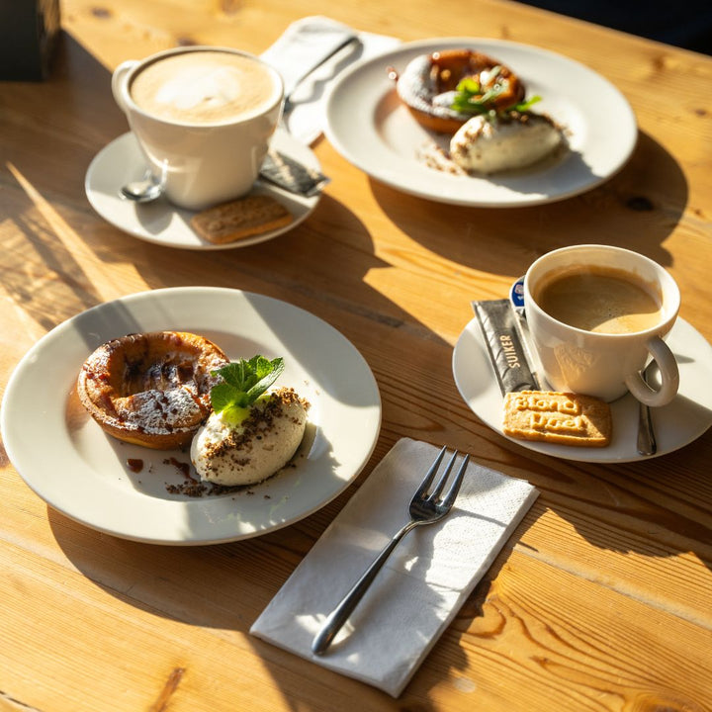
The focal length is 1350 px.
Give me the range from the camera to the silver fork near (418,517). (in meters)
About 0.715 meters.
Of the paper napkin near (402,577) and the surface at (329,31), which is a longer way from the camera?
The surface at (329,31).
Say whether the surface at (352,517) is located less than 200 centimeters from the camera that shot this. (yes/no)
Yes.
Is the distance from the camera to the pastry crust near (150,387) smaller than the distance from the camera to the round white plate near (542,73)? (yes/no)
Yes.
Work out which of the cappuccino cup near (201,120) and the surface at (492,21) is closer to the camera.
The cappuccino cup near (201,120).
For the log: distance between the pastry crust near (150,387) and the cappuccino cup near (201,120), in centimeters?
About 21.1 centimeters.
